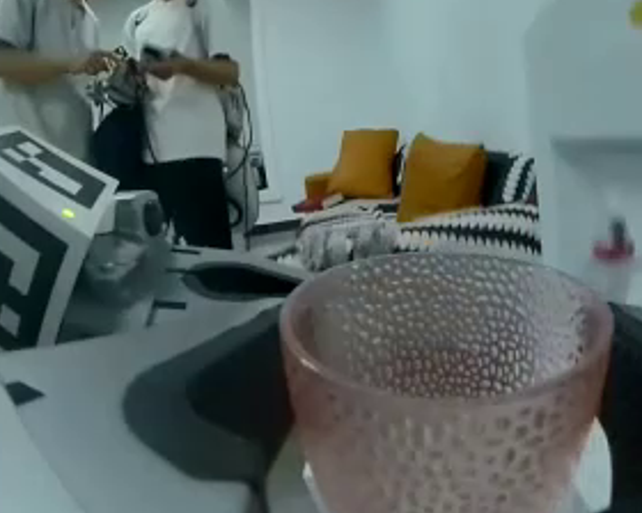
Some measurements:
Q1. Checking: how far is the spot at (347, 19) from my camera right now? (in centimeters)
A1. 248.4 cm.

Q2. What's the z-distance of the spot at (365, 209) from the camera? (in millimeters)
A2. 1748 mm.

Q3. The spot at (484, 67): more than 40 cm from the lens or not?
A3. Yes.

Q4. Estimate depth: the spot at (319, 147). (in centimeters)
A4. 287.6 cm.

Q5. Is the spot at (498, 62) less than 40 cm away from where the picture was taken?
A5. No.

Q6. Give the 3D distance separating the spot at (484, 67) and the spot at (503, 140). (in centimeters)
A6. 24.1 cm.

